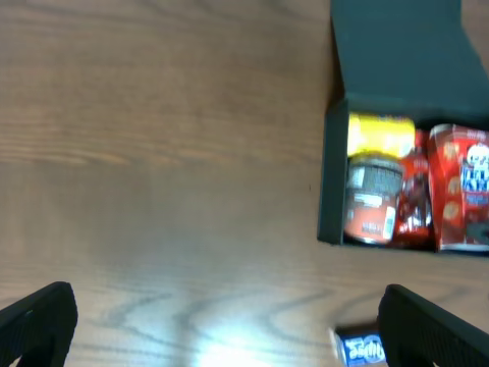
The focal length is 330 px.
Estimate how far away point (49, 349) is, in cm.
8.4
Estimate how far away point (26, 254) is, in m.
0.457
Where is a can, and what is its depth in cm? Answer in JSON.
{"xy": [375, 182], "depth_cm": 40.5}
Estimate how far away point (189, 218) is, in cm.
46.6
